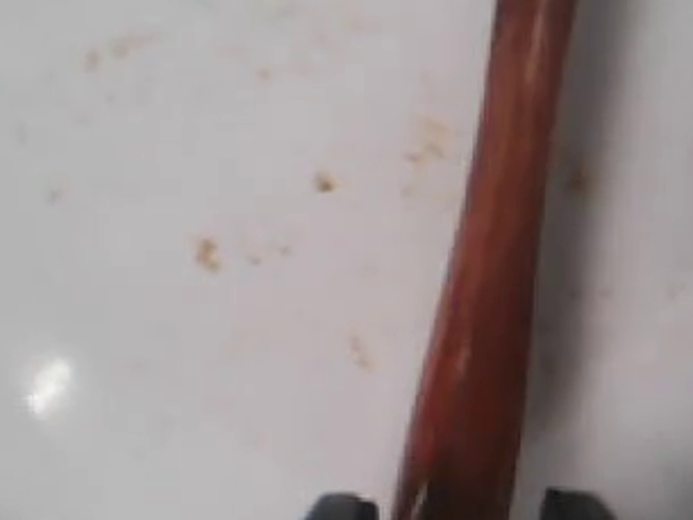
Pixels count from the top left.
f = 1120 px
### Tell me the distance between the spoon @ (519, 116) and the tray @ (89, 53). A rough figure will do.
My estimate is 0.05 m.

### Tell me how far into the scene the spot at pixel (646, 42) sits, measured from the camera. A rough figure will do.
The spot at pixel (646, 42) sits about 0.12 m away.

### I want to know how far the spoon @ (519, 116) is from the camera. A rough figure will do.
Somewhere near 0.12 m.

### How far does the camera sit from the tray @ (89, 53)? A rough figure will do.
Its depth is about 0.12 m.

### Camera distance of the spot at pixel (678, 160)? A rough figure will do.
Roughly 0.13 m from the viewpoint.

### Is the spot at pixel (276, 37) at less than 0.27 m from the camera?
Yes.

